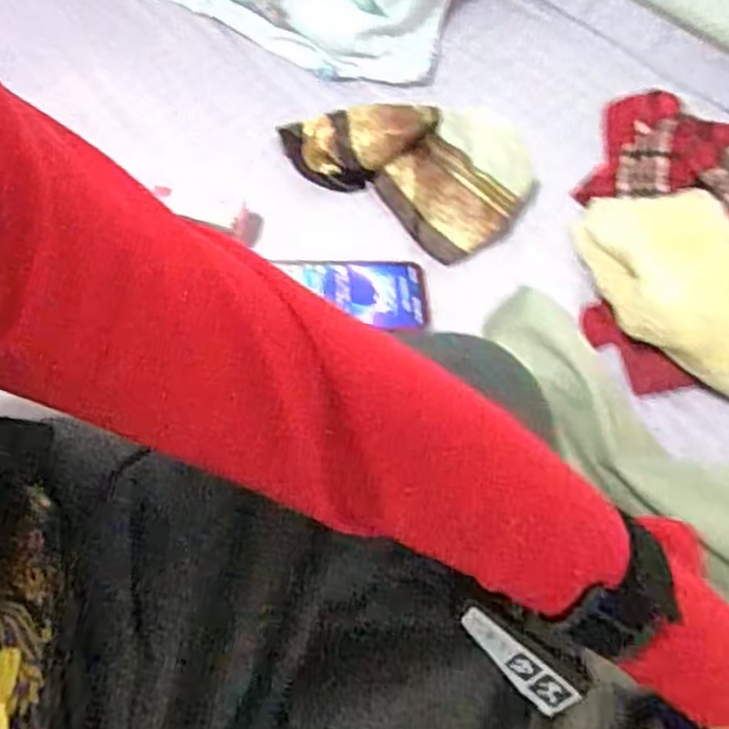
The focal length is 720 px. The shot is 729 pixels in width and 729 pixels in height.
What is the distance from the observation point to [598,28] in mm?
847

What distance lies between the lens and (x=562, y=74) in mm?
811

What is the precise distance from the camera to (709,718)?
0.383 meters

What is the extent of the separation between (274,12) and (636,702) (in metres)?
0.725

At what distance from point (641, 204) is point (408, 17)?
1.103ft

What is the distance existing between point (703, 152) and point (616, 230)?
10.9cm

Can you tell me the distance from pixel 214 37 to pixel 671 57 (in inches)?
20.63

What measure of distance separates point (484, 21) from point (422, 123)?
0.800ft

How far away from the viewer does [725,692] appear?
0.378 metres

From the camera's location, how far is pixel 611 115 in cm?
77.4

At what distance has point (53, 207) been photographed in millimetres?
209

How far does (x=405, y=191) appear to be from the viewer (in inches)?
27.94

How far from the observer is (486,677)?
45.9cm

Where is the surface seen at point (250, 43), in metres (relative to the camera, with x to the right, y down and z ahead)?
(-0.137, -0.388, 0.811)

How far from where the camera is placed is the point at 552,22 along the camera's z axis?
853mm

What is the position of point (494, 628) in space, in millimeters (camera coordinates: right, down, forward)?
(58, 122, 388)

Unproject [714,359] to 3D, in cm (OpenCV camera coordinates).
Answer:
(26.5, -1.1, 61.3)

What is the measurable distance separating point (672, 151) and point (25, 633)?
2.253 feet
